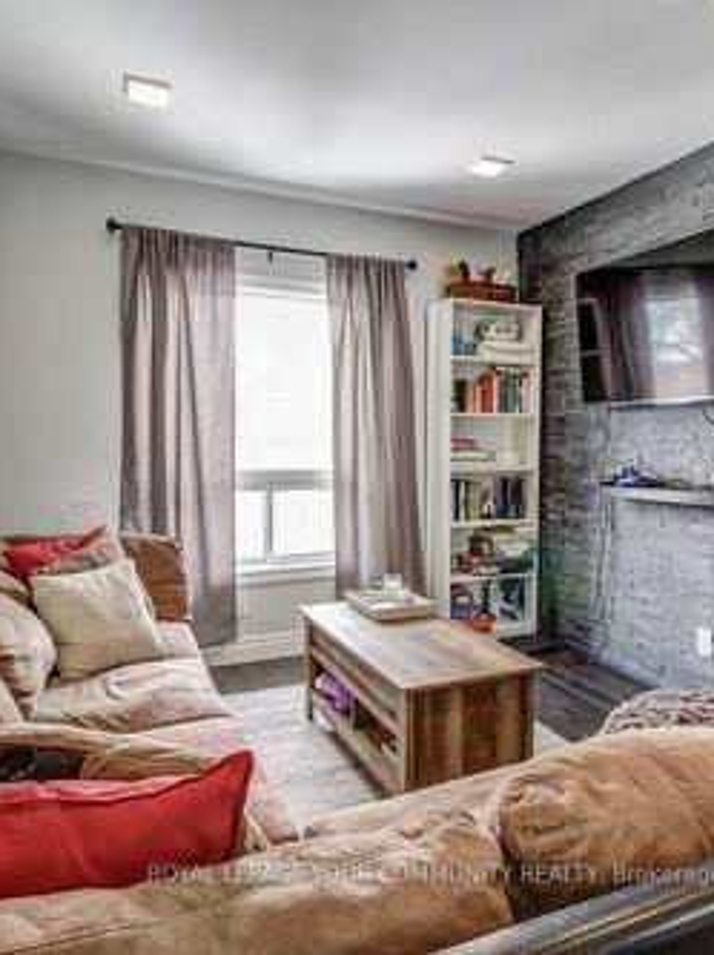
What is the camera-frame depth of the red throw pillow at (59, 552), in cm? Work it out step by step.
Opposite edges: (6, 562), (106, 534)
Physical size across the line of sight ≈ 38.5 cm
Apparent size = √((106 − 6)² + (562 − 534)²) = 104 px
Focal length ≈ 690 px
Depth = focal length × physical size ÷ apparent size = 690 × 38.5 ÷ 104 = 255.4 cm
